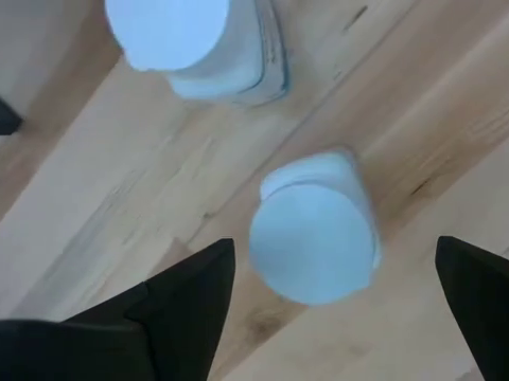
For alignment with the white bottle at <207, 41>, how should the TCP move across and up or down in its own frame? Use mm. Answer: left: 38 mm, up: 63 mm
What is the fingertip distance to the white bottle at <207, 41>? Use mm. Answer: about 75 mm
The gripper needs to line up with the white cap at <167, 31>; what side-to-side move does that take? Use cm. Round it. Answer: left: 5 cm
